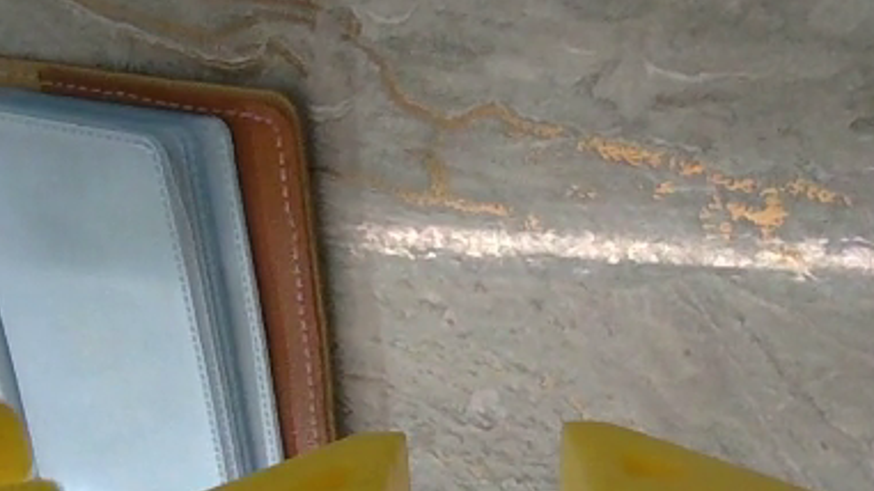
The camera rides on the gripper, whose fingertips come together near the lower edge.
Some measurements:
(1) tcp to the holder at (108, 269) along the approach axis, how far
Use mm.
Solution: About 67 millimeters.
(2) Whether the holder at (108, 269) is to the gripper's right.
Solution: No
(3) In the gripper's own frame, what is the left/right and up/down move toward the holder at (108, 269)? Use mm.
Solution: Left by 68 millimeters and down by 21 millimeters.
